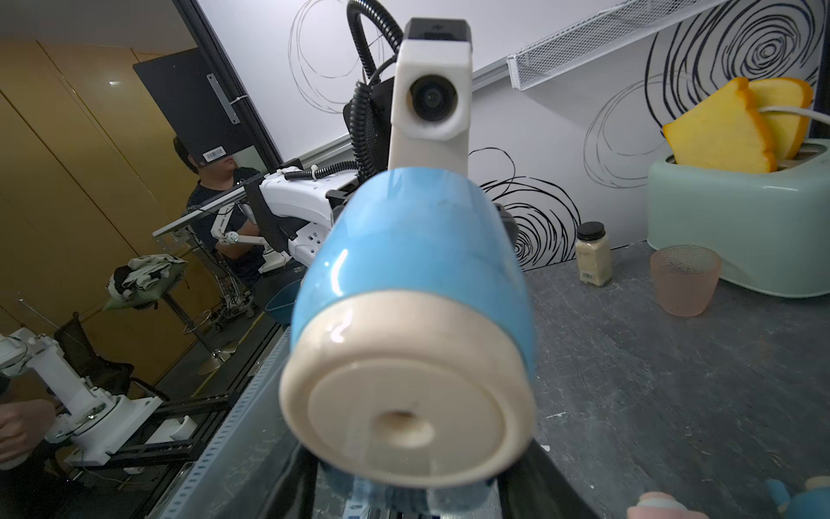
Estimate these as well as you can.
Of the pink cup at pixel [684, 265] and the spice jar, nearest the camera position is the pink cup.
The estimated length of the spice jar is 4.4 in.
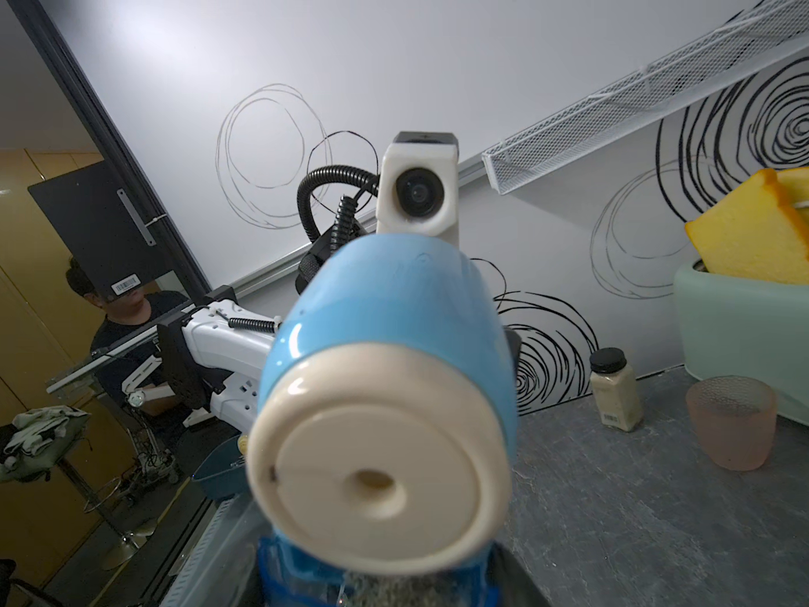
The estimated length of the small bottle is 4.5 in.
